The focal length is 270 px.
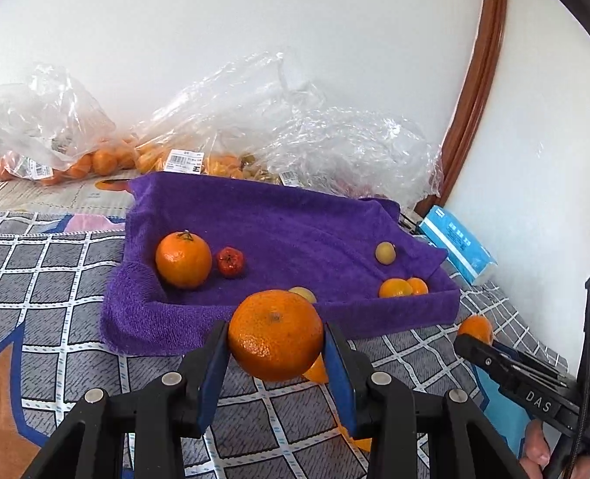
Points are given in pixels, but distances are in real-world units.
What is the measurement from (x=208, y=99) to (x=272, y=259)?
0.856ft

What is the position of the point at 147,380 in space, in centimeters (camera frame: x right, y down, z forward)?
(-8.3, 7.9, 11.9)

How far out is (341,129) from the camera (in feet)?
1.23

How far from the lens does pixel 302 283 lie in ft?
0.79

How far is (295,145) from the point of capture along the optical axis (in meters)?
0.39

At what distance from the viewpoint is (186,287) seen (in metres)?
0.18

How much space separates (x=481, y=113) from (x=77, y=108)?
33.19 inches

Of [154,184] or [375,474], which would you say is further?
[154,184]

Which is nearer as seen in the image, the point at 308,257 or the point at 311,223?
the point at 308,257

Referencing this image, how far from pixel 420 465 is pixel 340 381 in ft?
0.41

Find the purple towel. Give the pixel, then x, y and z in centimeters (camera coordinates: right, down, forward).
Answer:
(280, 223), at (-1.7, -1.9, 32.4)

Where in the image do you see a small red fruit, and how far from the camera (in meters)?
(230, 261), 0.205 meters

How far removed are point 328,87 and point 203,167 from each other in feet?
0.98

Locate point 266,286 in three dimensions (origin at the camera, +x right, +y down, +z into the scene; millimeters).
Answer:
(-24, 40, 221)

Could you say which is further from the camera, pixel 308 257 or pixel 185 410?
pixel 308 257

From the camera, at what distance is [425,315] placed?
0.788 ft

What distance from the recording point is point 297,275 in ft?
0.82

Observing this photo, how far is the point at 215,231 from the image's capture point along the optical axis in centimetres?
26.6

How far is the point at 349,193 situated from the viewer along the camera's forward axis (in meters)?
0.45
